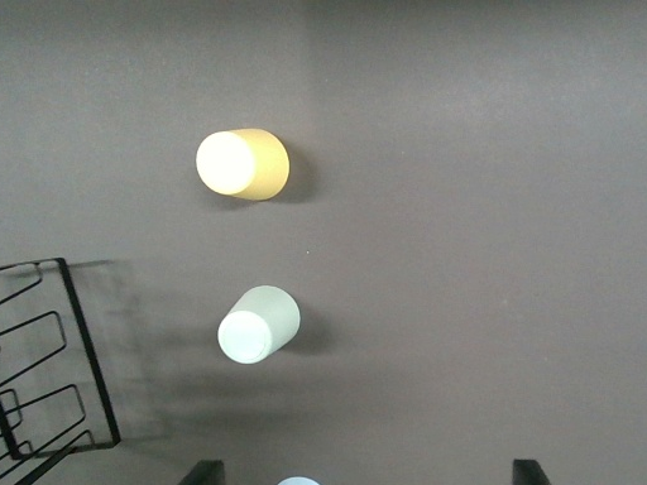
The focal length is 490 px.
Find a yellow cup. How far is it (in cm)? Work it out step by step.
Position in the image: (243, 163)
Edge pixels: (242, 129), (242, 197)
Apparent span = 197 - 129 = 68 px
Actual span: about 6.3 cm
Distance = focal length * actual span / apparent span = 490 * 6.3 / 68 = 45.4 cm
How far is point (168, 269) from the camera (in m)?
0.567
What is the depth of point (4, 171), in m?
0.544
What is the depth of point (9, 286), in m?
0.577
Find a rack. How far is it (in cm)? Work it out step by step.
Position in the image: (47, 398)
Edge pixels: (52, 259), (52, 466)
Apparent span = 466 - 259 = 207 px
Actual span: about 25.5 cm
Distance = focal length * actual span / apparent span = 490 * 25.5 / 207 = 60.4 cm
